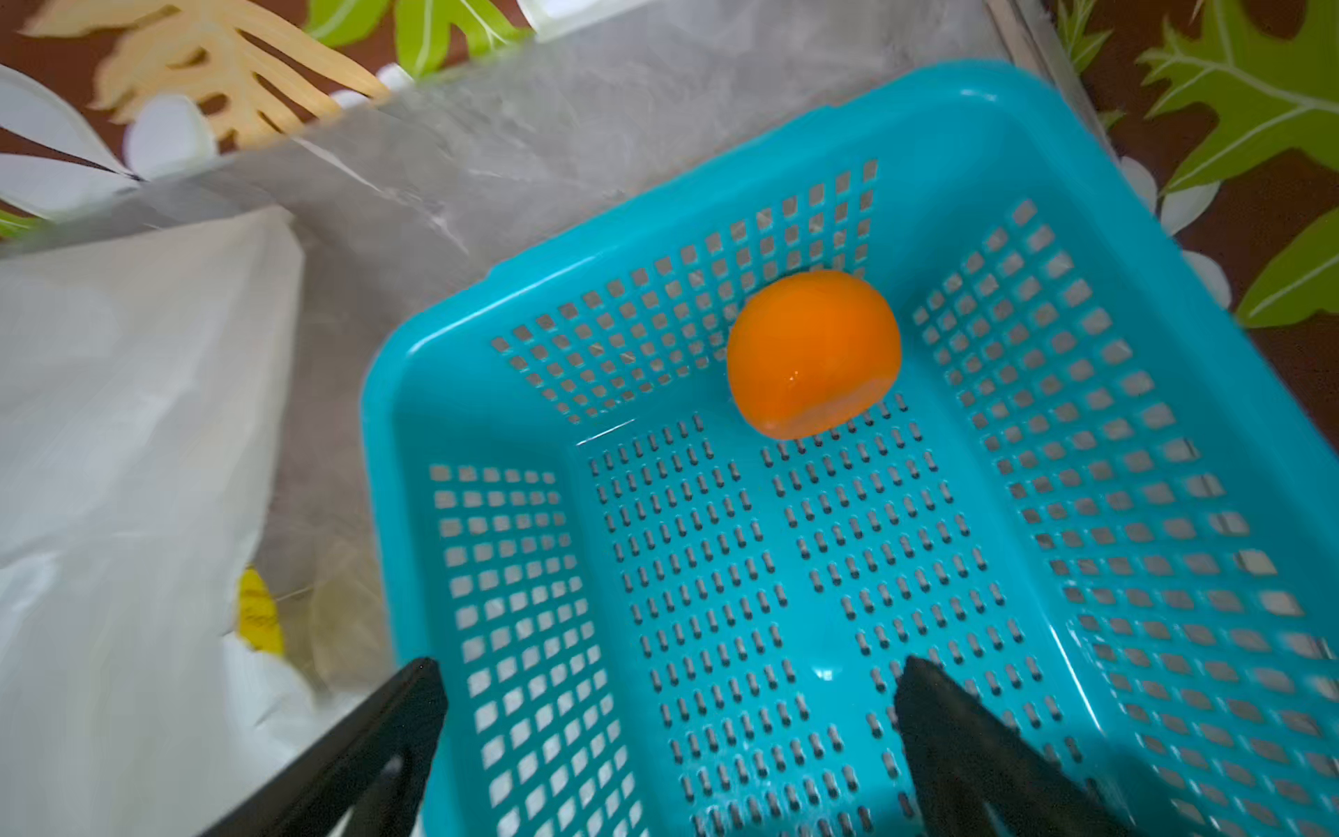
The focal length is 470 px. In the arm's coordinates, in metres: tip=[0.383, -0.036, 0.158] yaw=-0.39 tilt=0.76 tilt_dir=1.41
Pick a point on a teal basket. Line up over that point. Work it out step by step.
Teal basket: at (671, 591)
Where the gripper would land: (728, 610)
Error right in the image ≈ -0.028 m
Error up in the image ≈ 0.008 m
Image right, in the arm's axes = (cos(yaw), sin(yaw)) = (cos(-0.39), sin(-0.39)) = (0.925, -0.380)
Image up, in the arm's axes = (-sin(yaw), cos(yaw)) = (0.380, 0.925)
Move = error right * image right + error up * image up = -0.028 * (0.925, -0.380) + 0.008 * (0.380, 0.925) = (-0.023, 0.018) m
Target = tip + move = (0.383, -0.036) + (-0.023, 0.018) = (0.360, -0.018) m
Length of the move = sqrt((-0.023)^2 + 0.018^2) = 0.029 m
Lined up before moving (within 0.02 m)? 0.029 >= 0.02, so no
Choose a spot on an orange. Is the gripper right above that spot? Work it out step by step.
Orange: at (816, 344)
Where the gripper would land: (728, 610)
Error right in the image ≈ 0.042 m
Error up in the image ≈ 0.100 m
Image right, in the arm's axes = (cos(yaw), sin(yaw)) = (cos(-0.39), sin(-0.39)) = (0.925, -0.380)
Image up, in the arm's axes = (-sin(yaw), cos(yaw)) = (0.380, 0.925)
Move = error right * image right + error up * image up = 0.042 * (0.925, -0.380) + 0.100 * (0.380, 0.925) = (0.077, 0.077) m
Target = tip + move = (0.383, -0.036) + (0.077, 0.077) = (0.460, 0.041) m
Length of the move = sqrt(0.077^2 + 0.077^2) = 0.109 m
Lined up (within 0.02 m)? 0.109 >= 0.02, so no
